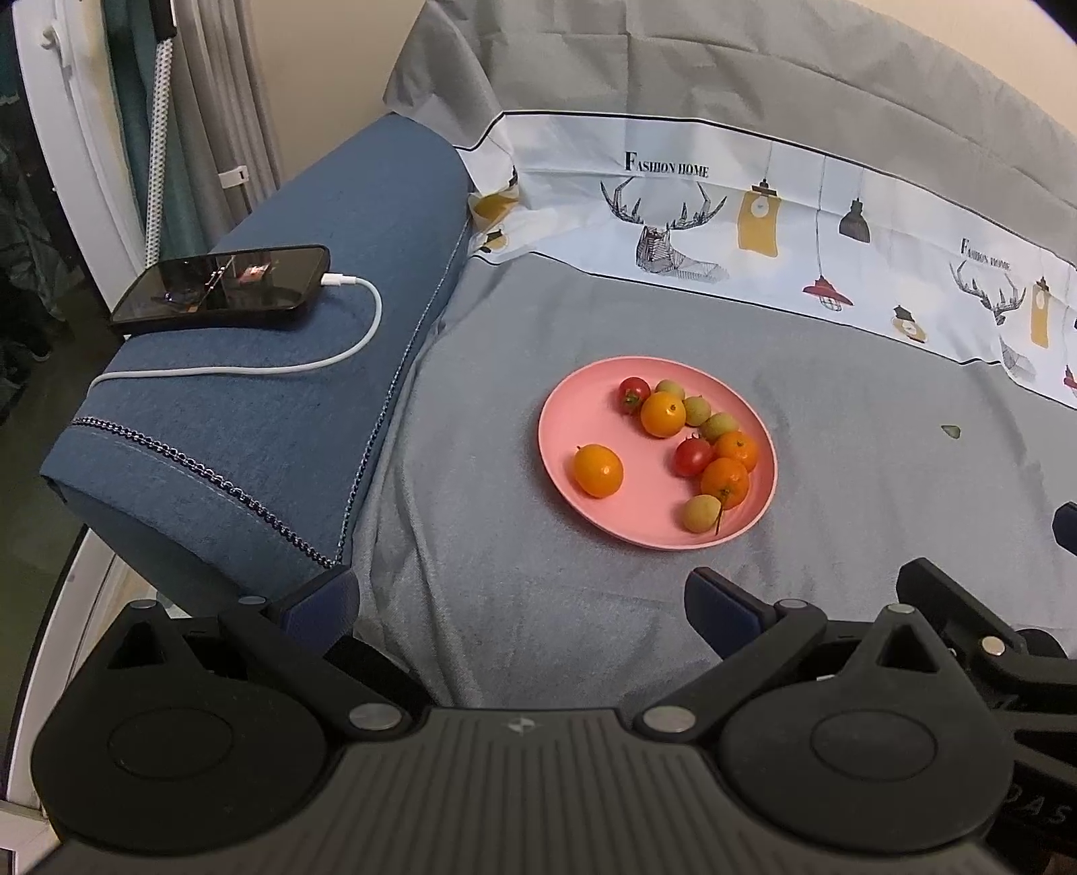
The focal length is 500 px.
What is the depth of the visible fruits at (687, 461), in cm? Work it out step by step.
Real size ~ 3.6 cm
Endpoints: (677, 476), (704, 440)
Apparent size = sqrt((704 - 677)**2 + (476 - 440)**2) = 45 px
Distance = focal length * real size / apparent size = 500 * 3.6 / 45 = 40.0 cm
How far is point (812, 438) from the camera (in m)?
0.425
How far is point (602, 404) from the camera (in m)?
0.435
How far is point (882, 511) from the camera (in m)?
0.369
